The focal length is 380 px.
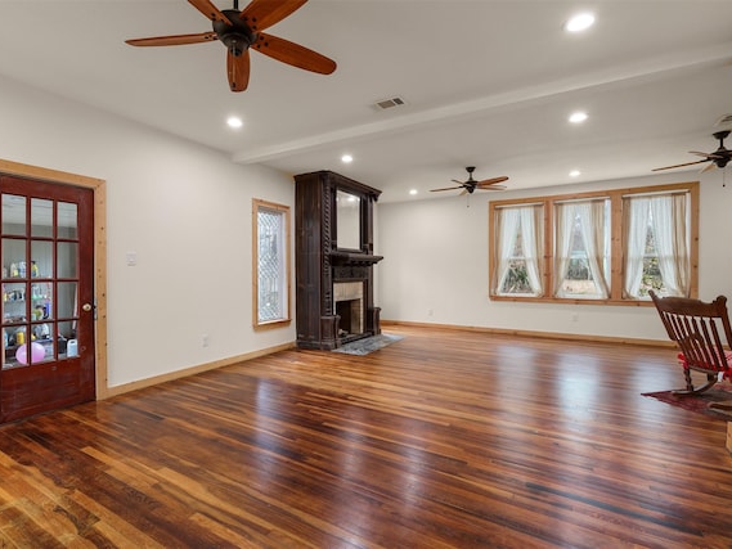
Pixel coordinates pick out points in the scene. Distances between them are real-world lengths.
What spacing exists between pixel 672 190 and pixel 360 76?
223 inches

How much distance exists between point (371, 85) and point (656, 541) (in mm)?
3337

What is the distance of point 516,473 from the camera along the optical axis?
2.25 metres

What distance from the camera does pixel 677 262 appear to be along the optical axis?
605 centimetres

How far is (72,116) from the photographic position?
3.30m

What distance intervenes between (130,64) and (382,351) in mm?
4427

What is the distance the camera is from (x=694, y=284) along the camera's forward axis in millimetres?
5955

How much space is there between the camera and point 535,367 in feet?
15.7

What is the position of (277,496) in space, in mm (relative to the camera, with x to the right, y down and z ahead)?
(-467, 1166, 1981)

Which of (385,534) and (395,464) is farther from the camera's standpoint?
(395,464)

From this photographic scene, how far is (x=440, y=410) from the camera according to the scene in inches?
128

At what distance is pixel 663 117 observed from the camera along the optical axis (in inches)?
153

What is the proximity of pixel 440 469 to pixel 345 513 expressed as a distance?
0.68 m

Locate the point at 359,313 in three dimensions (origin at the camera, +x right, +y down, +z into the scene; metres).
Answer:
(-0.12, 0.69, 6.84)

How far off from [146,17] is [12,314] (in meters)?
2.50

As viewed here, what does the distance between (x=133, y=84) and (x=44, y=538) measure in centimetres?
311

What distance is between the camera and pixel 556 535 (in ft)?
5.66

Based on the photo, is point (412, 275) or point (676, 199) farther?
point (412, 275)

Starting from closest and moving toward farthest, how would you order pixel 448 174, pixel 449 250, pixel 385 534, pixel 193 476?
pixel 385 534 < pixel 193 476 < pixel 448 174 < pixel 449 250

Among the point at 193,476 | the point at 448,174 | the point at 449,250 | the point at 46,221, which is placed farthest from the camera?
the point at 449,250

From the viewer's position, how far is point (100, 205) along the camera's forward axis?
11.4 ft

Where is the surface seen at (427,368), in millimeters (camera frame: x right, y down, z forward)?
(748, 1148, 4691)

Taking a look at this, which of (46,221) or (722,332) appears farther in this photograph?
(722,332)
